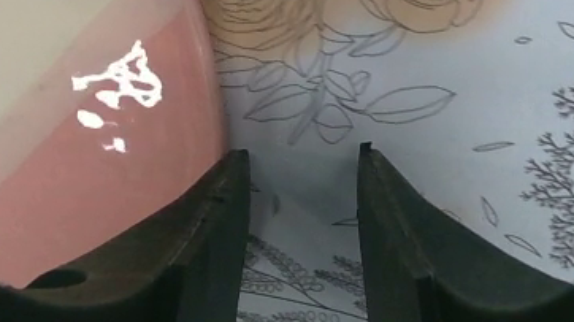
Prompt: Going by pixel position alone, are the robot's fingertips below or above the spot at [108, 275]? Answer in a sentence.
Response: In the image, the robot's fingertips are above the spot at [108, 275].

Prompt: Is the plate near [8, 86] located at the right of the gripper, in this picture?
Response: No

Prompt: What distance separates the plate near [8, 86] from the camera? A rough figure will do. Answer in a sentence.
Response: I'd say 6 inches.

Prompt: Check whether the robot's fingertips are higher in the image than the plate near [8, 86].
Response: No.

